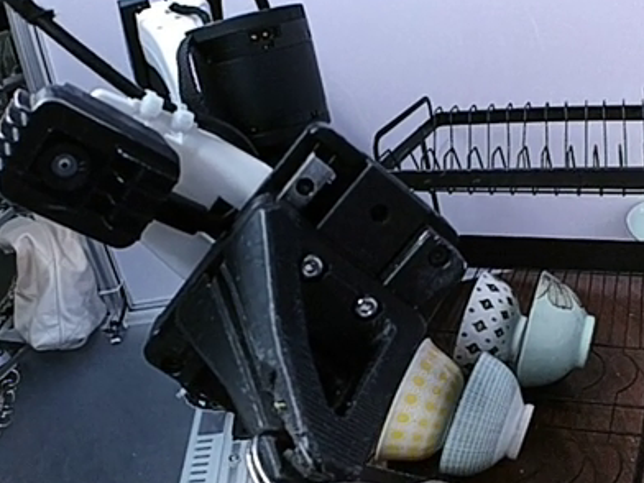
Input: Looking at this photo, is point <117, 257> or point <66, 179> farther from where the picture was taken? Reply in plain English.
Output: My answer is point <117, 257>.
Input: Looking at this photo, is point <636, 475> or point <496, 258> farther from where the picture was taken? Reply in plain English.
Output: My answer is point <496, 258>.
Input: Looking at this photo, is point <370, 117> or point <247, 335> farther from where the picture was taken? Reply in plain English.
Output: My answer is point <370, 117>.
Input: How far does the camera sit from point <337, 280>? Reply in plain English.
Output: That's 15.9 cm.
Input: Work out how far point <496, 258> is from point <370, 117>. Reply in plain English.
Output: My estimate is 25.5 cm.
Input: Next, the distance between point <636, 475> and point <337, 280>. Reply in plain English.
Output: Roughly 39.3 cm in a straight line.
